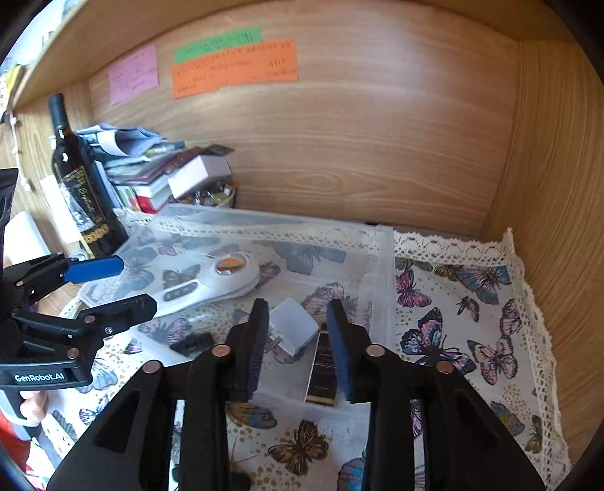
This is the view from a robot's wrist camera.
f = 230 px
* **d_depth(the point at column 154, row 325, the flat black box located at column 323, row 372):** 4.2 cm
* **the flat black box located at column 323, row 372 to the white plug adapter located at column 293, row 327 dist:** 4.4 cm
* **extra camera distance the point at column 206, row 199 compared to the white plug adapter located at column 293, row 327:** 13.9 cm
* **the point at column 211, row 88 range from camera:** 26.9 cm
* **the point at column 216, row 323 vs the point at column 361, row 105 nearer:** The point at column 216, row 323
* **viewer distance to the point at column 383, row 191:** 32.1 cm
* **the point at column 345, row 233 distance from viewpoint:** 29.1 cm
